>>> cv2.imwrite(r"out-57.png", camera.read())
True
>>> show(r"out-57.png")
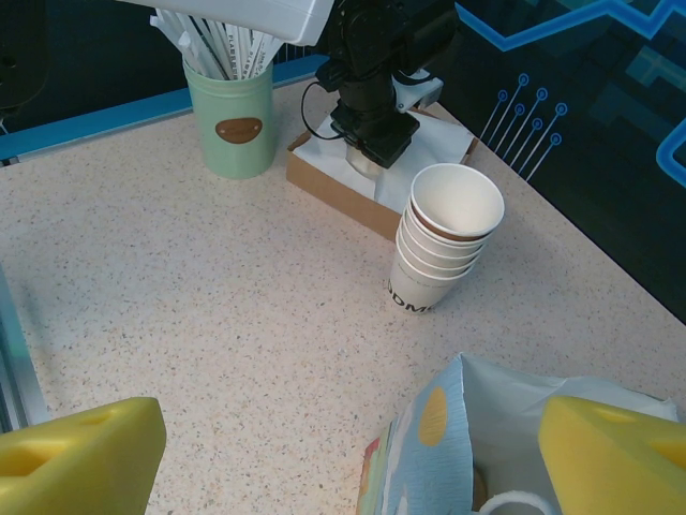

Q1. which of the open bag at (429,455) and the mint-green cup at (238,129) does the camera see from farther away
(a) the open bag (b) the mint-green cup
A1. (b)

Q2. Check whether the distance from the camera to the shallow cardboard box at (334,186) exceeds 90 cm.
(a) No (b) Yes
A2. (a)

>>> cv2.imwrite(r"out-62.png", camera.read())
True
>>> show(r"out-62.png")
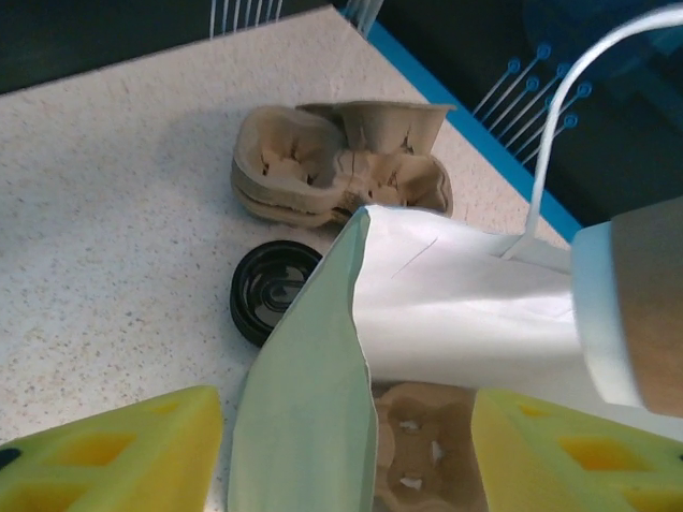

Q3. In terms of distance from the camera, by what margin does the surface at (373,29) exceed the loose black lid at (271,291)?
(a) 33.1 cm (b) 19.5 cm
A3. (a)

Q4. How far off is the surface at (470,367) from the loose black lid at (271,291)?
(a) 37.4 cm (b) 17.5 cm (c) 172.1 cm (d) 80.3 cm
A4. (b)

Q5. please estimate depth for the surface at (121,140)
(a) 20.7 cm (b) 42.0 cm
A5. (b)

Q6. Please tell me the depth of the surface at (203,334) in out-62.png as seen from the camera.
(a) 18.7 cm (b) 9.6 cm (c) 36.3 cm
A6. (c)

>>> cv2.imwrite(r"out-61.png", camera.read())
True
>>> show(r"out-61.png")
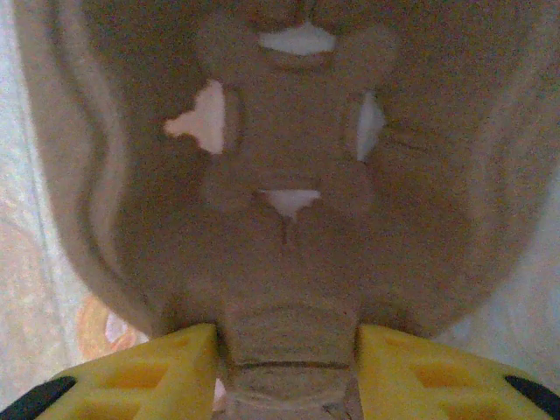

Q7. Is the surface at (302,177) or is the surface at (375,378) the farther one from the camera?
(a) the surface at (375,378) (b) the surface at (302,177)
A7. (b)

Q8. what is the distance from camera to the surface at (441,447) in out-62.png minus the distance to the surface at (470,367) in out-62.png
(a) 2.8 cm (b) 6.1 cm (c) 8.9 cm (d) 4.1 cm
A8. (b)

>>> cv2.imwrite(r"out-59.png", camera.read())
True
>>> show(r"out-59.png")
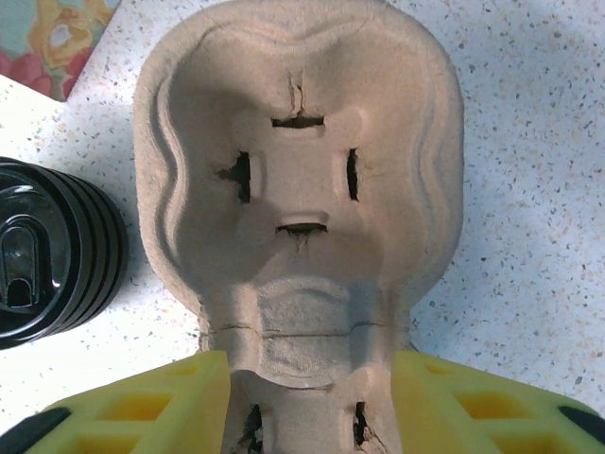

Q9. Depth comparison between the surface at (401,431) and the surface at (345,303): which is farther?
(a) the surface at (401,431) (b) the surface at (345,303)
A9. (b)

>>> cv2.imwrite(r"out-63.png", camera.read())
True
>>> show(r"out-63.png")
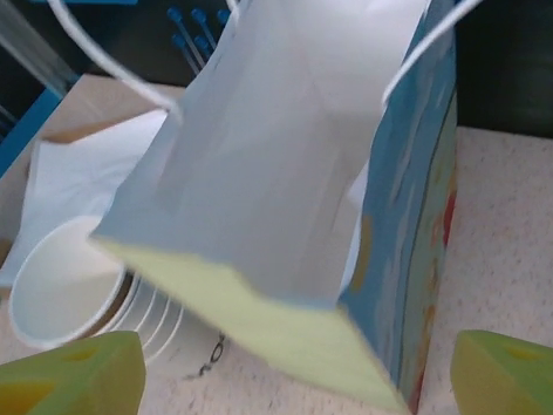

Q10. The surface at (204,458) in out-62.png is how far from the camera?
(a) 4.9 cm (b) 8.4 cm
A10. (b)

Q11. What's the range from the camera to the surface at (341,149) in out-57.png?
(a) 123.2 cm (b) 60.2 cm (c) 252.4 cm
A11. (b)

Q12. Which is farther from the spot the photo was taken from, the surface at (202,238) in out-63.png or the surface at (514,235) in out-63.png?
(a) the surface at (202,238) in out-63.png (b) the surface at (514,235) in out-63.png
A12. (b)

